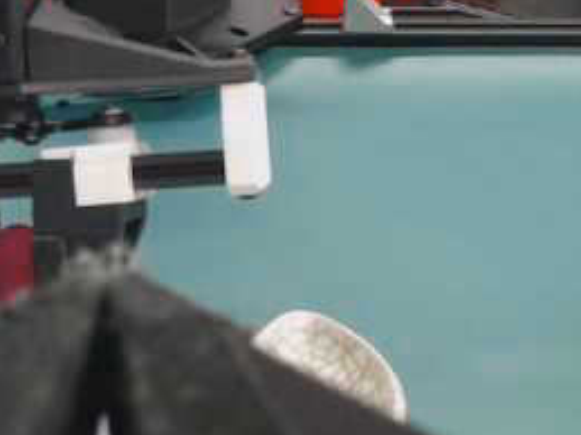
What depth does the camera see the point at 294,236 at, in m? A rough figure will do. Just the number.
0.65
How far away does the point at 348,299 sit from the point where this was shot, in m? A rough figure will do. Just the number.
0.62
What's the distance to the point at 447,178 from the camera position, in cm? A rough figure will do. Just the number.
70
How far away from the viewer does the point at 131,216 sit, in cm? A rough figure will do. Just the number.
41
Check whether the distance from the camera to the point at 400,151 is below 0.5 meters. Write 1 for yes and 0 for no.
0
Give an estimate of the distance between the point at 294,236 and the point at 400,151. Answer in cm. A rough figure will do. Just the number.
9
